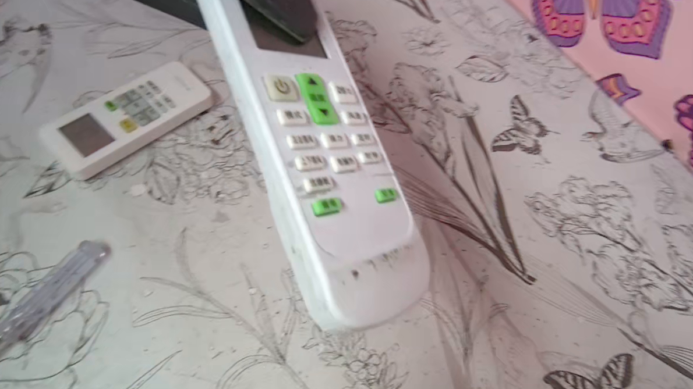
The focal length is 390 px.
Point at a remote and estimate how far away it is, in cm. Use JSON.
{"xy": [106, 129], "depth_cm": 33.3}
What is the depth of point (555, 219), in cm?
40.5
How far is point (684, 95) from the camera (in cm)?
48.3
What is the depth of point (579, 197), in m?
0.425
